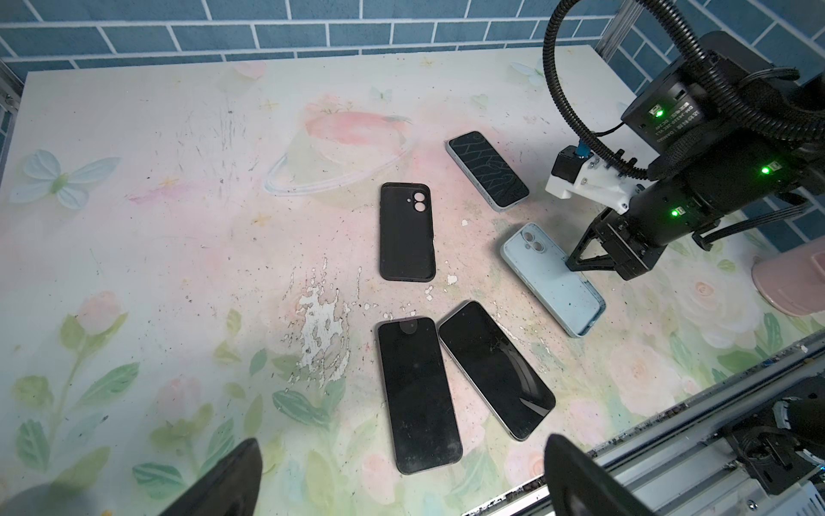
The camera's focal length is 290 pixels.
Is the phone case at (568, 296) less than 30 centimetres from the gripper's fingertips? Reply YES or NO. -> NO
Does the black phone at (419, 402) lie on the left-hand or right-hand side of the gripper? -> right
How far ahead of your fingertips is the black phone at (419, 402), counting only the way the gripper faces? -> 16.4 centimetres
